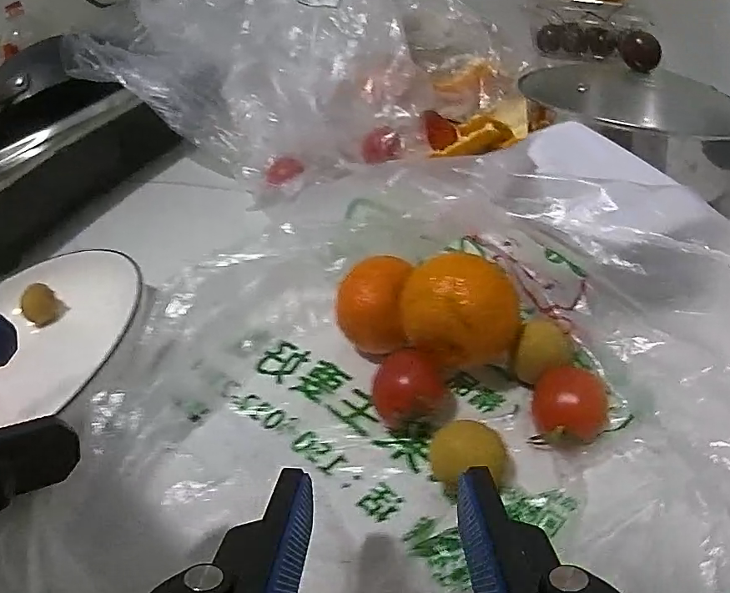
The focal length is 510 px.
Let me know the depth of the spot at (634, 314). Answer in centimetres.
16.7
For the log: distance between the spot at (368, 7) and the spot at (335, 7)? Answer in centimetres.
2.3
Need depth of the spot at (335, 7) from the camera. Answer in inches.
12.9
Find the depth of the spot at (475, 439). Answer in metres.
0.151
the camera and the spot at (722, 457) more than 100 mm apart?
yes
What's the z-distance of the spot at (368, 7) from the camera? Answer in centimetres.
32.9
